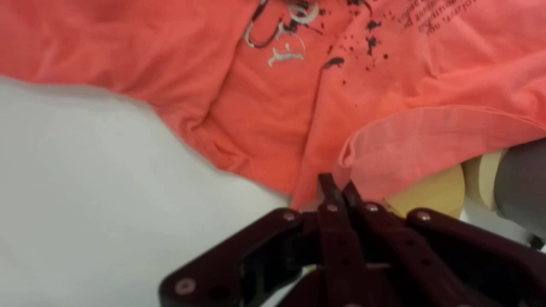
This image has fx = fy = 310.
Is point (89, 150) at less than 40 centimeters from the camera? yes
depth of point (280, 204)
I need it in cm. ~26.6 centimeters
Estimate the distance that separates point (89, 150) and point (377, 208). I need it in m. ~0.201 meters
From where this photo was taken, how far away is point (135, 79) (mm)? ~197 millimeters
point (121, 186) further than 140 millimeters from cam yes
